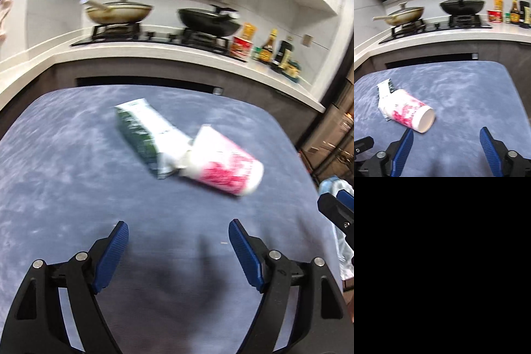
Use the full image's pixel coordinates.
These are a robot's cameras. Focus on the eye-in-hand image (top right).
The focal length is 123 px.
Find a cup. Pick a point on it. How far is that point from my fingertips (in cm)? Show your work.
Where the fingertips would meet: pixel (447, 133), depth ≈ 12.9 cm
Cup: pixel (410, 113), depth ≈ 21.1 cm
Forward = object depth - fingertip depth = 21.1 - 12.9 = 8.2 cm
Right of the fingertips ≈ -6.5 cm
Down from the fingertips ≈ -1.2 cm
Straight-line distance = √(forward² + right² + down²) = √(8.2² + (-6.5)² + (-1.2)²) = 10.5 cm
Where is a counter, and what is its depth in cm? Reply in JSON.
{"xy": [466, 36], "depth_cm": 56.0}
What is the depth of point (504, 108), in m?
0.25
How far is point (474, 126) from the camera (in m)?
0.23
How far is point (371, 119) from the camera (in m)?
0.29
